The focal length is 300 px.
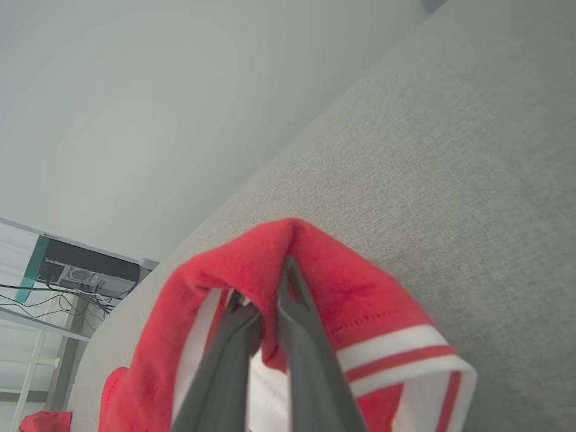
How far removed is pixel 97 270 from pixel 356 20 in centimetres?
159.1

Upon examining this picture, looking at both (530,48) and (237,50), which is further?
(237,50)

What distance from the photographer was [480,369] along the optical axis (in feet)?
0.364

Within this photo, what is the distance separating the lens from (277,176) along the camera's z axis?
0.281 m

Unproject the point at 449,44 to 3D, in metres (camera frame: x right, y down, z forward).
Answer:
(0.101, -0.108, 0.200)

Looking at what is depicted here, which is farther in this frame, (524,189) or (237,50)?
(237,50)

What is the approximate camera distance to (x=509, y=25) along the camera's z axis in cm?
17.3

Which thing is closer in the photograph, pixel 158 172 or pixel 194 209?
pixel 158 172

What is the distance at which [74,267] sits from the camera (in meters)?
1.408

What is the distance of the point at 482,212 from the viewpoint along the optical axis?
137 mm

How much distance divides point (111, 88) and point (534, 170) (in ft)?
1.951

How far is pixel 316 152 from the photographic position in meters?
0.251

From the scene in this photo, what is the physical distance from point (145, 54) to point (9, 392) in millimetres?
2702

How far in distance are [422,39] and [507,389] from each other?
220 millimetres

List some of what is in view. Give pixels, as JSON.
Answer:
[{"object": "striped cuff", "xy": [398, 354]}]

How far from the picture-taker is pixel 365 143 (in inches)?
8.37

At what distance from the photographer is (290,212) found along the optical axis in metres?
0.238

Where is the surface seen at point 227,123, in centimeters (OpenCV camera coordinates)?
(-12.2, -18.1, 59.6)
